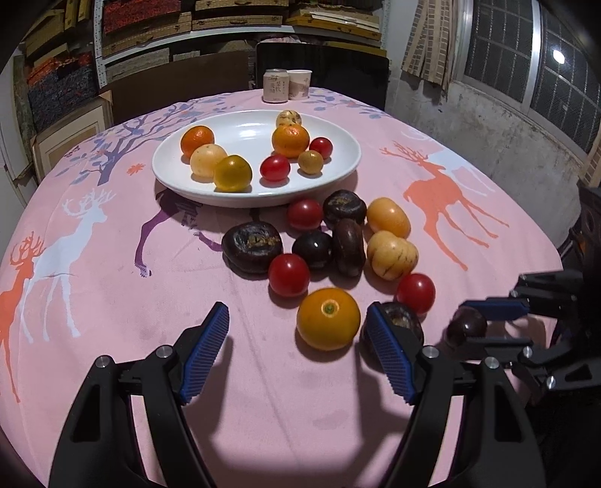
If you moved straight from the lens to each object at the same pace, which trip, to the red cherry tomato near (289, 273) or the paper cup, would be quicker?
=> the red cherry tomato
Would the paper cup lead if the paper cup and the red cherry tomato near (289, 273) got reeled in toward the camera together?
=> no
